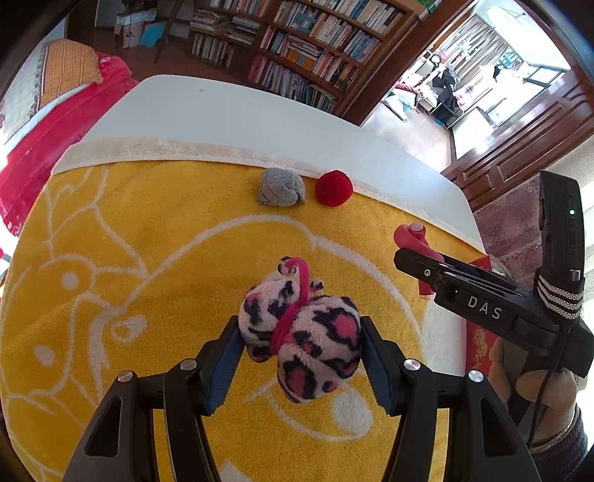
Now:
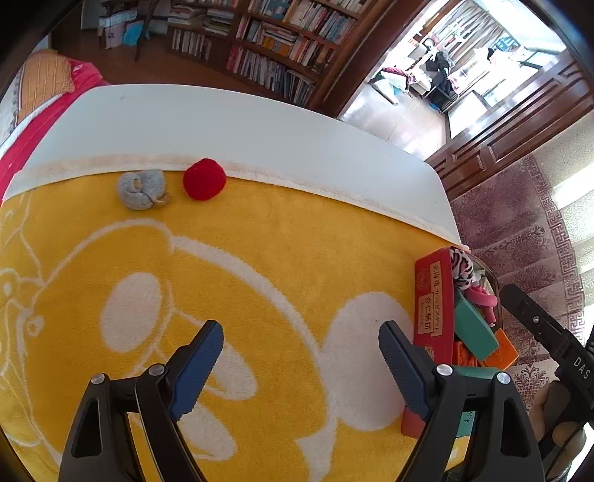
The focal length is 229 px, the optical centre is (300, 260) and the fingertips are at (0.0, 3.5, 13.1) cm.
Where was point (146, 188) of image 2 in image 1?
[298, 187]
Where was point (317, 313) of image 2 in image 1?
[416, 303]
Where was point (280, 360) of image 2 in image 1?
[400, 340]
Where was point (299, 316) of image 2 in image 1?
[408, 305]
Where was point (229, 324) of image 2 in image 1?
[367, 312]
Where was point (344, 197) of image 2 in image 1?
[419, 214]
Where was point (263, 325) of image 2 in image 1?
[388, 312]
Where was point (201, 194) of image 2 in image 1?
[334, 201]
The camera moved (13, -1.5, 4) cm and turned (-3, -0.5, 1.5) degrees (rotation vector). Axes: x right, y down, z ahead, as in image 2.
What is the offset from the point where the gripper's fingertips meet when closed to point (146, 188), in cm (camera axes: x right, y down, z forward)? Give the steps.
Match in image 1: (298, 187)
Lens distortion: too large to triangulate
Depth: about 15.6 cm
Right of the camera: about -13.3 cm
Down from the camera: about -6.2 cm
From the fingertips = (right, down, depth) - fingertips = (-13.3, -6.2, 15.6) - (0.0, 3.5, 13.1) = (-13.3, -9.7, 2.5) cm
Between the fingers? no
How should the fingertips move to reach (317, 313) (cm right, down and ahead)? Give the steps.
Match in image 1: (416, 303)
Lens distortion: too large to triangulate
Depth: about 21.3 cm
Right of the camera = (x - centre x) * depth / focal length = (317 - 300) * 21.3 / 229 = 1.6 cm
Down from the camera = (y - centre y) * depth / focal length = (313 - 260) * 21.3 / 229 = 4.9 cm
From the fingertips = (right, down, depth) - fingertips = (1.6, 4.9, 21.3) - (0.0, 3.5, 13.1) = (1.6, 1.4, 8.2) cm
Between the fingers? no
